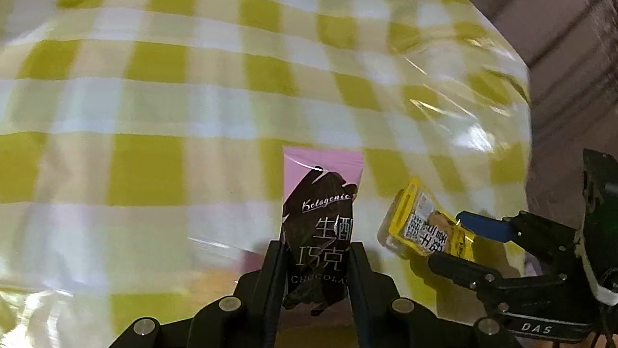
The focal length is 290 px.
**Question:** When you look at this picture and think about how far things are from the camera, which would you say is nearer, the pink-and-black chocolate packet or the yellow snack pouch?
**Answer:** pink-and-black chocolate packet

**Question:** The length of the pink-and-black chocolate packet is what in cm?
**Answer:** 6.9

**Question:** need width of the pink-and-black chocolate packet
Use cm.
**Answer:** 2.8

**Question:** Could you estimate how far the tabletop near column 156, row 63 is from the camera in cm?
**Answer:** 21.9

